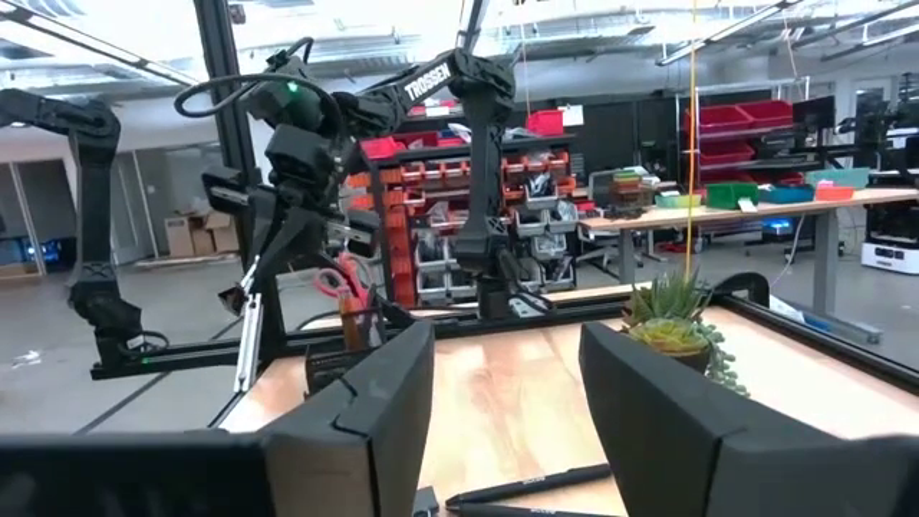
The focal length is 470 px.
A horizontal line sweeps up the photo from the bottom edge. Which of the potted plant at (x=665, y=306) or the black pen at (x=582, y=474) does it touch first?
The black pen.
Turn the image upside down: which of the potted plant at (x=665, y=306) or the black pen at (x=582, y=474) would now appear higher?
The black pen.
